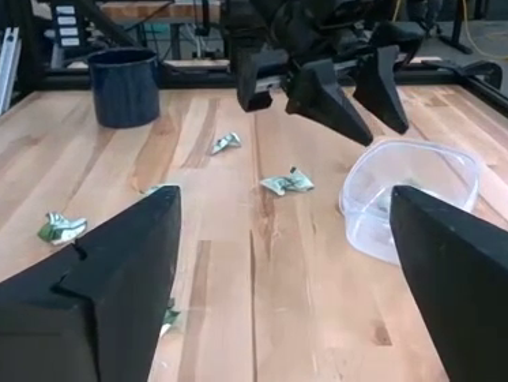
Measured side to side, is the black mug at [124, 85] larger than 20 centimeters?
nope

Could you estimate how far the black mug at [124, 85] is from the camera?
58.1 centimeters

